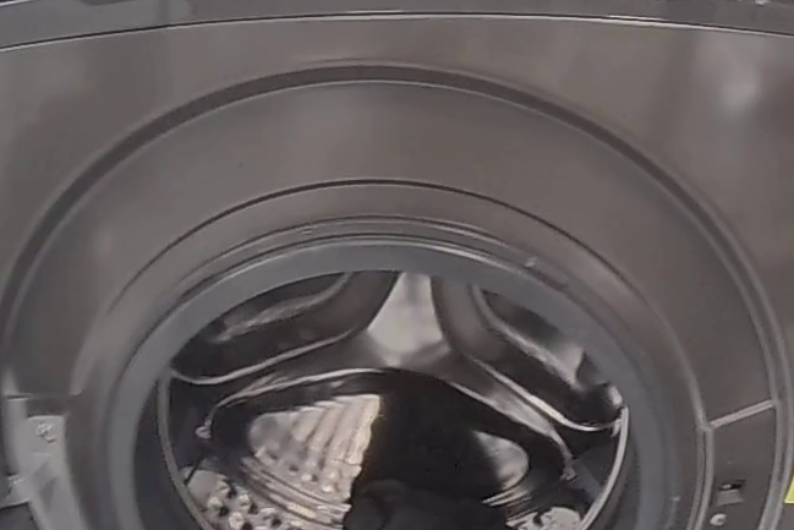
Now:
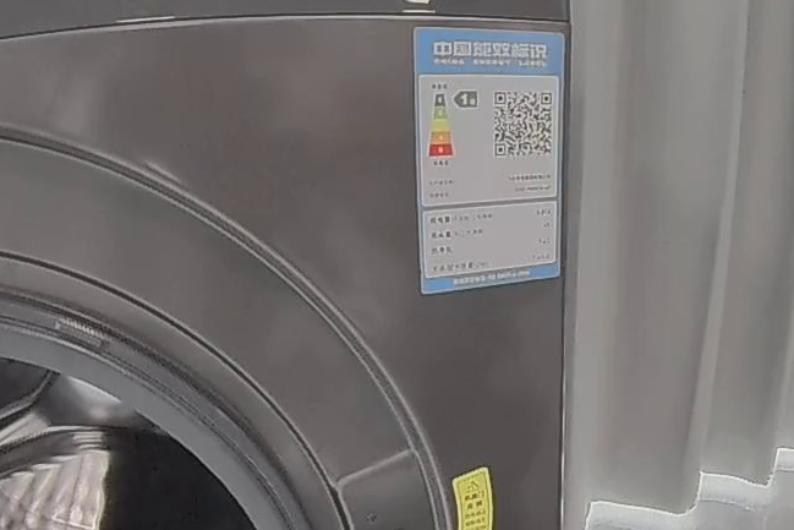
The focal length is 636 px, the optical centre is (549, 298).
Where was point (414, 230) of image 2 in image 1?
out of view
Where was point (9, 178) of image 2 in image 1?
[508, 132]
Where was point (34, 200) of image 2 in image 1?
[527, 154]
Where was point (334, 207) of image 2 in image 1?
[767, 190]
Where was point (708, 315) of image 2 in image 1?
out of view
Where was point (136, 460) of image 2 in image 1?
[405, 407]
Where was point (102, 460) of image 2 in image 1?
[373, 404]
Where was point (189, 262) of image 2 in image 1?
[645, 222]
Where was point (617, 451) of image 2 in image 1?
out of view
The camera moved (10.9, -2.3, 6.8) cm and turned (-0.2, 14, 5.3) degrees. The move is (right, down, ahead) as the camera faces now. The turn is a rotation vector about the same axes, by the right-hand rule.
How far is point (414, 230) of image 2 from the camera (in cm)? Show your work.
Match in image 1: out of view, so can't triangulate
Depth by eye: about 25.7 cm
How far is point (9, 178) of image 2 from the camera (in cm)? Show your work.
Match in image 1: (508, 132)
Lens distortion: too large to triangulate
Depth by eye: about 18.7 cm
